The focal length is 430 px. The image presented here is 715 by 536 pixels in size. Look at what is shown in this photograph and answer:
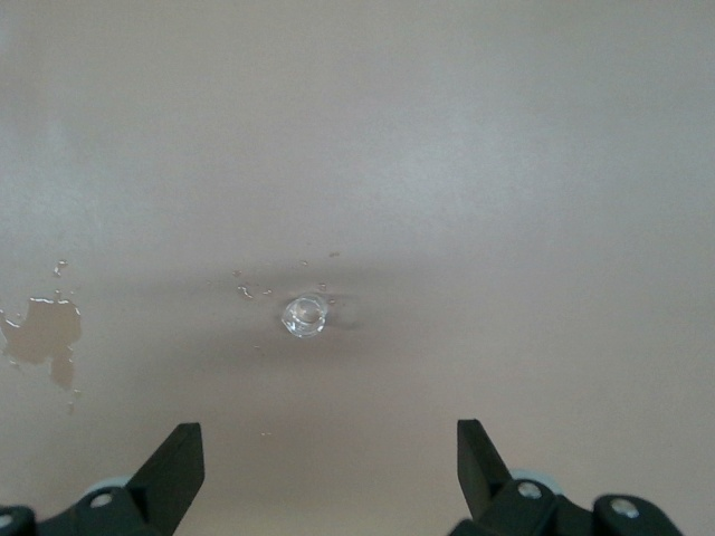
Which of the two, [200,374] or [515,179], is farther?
[200,374]

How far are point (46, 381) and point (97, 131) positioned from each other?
369 mm

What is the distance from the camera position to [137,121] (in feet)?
1.897

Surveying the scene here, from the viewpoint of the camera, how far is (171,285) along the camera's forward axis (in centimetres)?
60.4

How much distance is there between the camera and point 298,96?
57.3 centimetres

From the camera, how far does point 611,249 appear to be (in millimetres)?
588

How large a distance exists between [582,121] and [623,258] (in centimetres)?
19.5

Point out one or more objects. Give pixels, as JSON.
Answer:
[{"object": "small clear glass", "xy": [304, 315]}]

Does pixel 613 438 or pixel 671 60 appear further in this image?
pixel 613 438

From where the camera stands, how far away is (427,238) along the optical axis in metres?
0.591

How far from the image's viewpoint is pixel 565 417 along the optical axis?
0.615m

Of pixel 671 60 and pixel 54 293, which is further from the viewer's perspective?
pixel 54 293

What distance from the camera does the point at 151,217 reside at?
1.947ft

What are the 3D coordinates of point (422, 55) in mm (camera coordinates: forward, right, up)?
(566, 83, 282)

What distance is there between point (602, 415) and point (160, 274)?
659mm

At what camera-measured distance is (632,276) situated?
592mm

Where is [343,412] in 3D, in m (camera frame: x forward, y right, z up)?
(0.621, -0.024, -0.205)

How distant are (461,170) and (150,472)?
537mm
